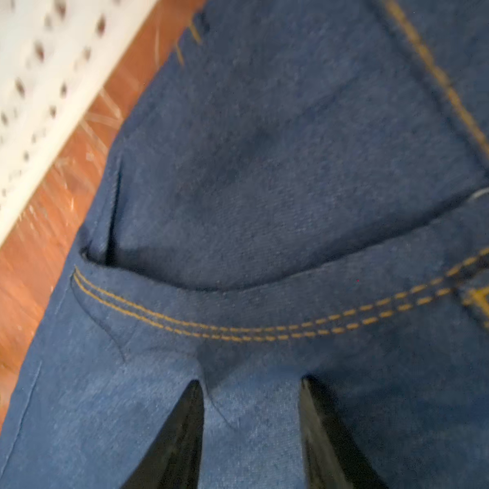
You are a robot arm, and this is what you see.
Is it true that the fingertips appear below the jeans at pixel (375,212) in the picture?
Yes.
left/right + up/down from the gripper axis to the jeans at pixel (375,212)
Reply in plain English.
To center the jeans at pixel (375,212) on the tool axis, the gripper moves 3.4 centimetres right and 6.0 centimetres up.
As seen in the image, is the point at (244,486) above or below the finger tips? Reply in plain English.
The point at (244,486) appears below the finger tips in the image.
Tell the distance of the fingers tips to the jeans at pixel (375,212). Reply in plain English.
The jeans at pixel (375,212) sits 6.9 centimetres from the gripper's fingertips.
